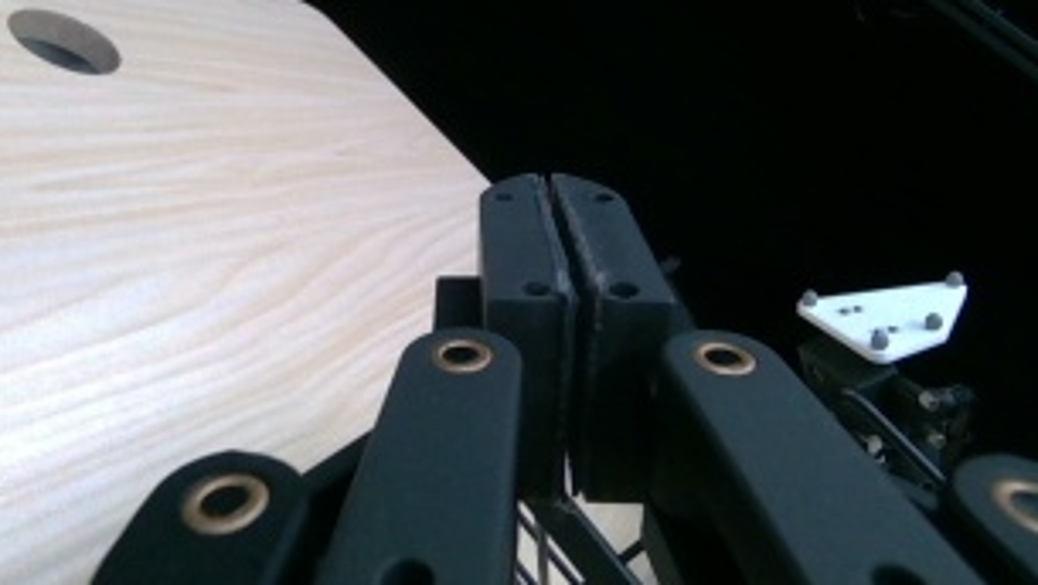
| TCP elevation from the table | 15.4cm. |
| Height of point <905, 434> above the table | 10.5cm. |
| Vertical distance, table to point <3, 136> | 0.0cm. |
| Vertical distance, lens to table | 19.9cm. |
